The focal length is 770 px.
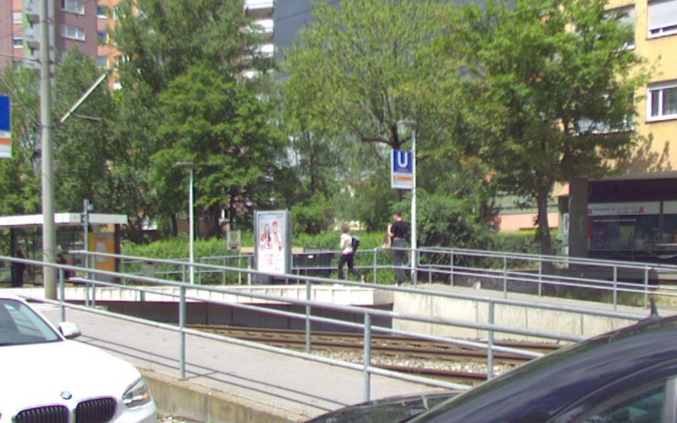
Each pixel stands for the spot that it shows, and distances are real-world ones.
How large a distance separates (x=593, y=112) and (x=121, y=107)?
4830cm

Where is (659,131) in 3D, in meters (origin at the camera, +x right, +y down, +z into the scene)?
(10.95, -2.62, 26.20)

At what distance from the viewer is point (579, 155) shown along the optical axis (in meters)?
25.0

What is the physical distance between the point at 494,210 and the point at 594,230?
38.1 metres

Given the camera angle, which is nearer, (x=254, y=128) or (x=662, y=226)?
(x=662, y=226)

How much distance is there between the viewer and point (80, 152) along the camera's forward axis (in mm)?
56776

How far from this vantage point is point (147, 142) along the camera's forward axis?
54.9 metres

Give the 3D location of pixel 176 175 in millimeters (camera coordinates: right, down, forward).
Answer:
(-10696, -2275, 51785)

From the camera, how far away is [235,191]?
176 ft

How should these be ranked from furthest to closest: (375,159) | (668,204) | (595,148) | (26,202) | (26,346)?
(26,202), (375,159), (668,204), (595,148), (26,346)

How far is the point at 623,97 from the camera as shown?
2351 cm

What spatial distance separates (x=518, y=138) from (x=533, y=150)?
66 centimetres

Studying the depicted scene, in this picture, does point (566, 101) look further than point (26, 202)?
No

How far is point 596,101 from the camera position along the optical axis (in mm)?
22743

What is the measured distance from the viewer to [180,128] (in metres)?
53.6

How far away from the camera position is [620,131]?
82.9ft

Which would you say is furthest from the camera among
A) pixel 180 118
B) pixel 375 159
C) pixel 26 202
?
pixel 26 202

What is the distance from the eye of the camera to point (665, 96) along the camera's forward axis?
28.0 m

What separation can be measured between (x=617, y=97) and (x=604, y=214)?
8.55m

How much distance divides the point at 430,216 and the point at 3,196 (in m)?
38.4

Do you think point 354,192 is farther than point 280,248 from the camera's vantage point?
Yes

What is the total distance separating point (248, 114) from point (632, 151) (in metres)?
29.6

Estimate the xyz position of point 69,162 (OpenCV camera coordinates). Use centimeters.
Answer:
(-1913, -333, 5596)
